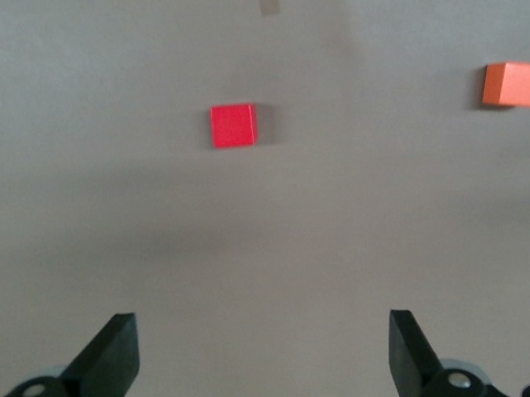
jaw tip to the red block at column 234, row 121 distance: 36 cm
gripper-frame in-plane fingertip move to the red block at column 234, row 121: 6 cm to the left and 8 cm up
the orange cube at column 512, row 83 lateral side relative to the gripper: right
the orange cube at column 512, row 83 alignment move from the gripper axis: 27 cm to the right and 12 cm up
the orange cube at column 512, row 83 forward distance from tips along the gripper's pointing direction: 34 cm
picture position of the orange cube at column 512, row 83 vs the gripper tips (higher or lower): higher
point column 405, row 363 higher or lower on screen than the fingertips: lower
